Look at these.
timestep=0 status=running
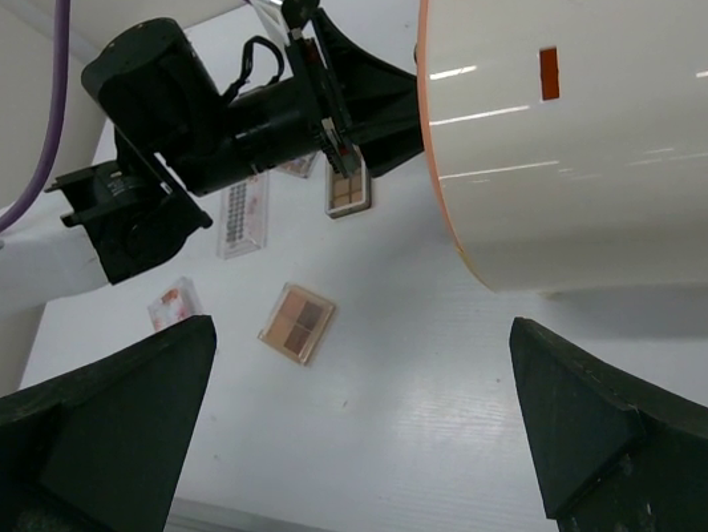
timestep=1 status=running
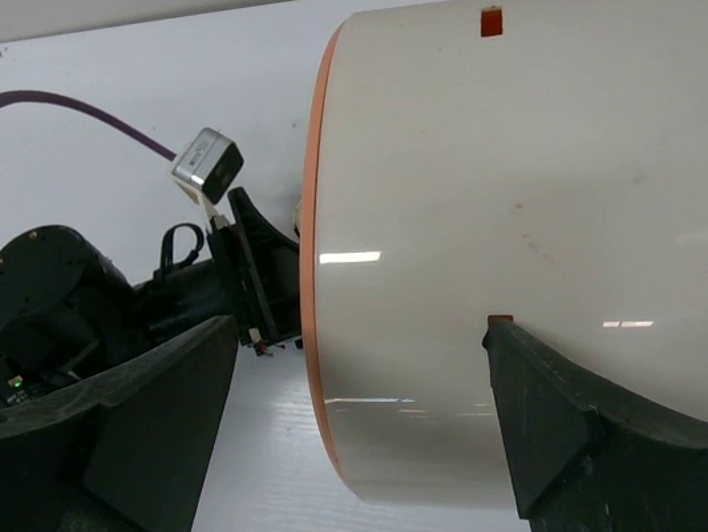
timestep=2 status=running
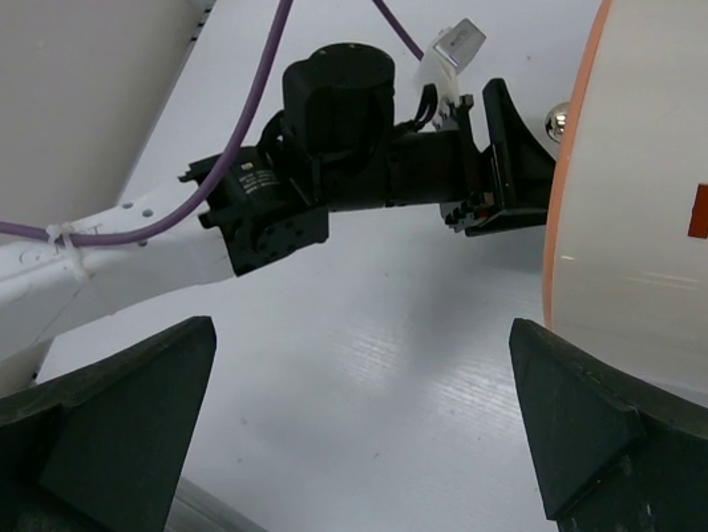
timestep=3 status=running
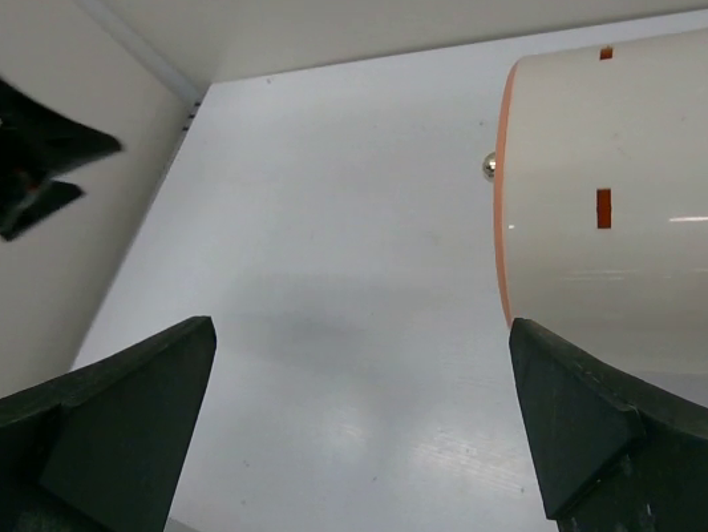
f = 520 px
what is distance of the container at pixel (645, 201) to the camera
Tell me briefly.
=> 26.8cm.
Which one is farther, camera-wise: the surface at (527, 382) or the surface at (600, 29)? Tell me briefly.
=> It would be the surface at (600, 29).
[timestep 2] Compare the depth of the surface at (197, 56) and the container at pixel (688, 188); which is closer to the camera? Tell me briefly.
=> The container at pixel (688, 188), by the look of it.
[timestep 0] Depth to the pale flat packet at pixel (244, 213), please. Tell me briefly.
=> That's 64.3cm.
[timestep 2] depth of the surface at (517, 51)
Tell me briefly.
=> Roughly 56.5cm.
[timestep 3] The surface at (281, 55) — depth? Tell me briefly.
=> Roughly 88.6cm from the viewpoint.
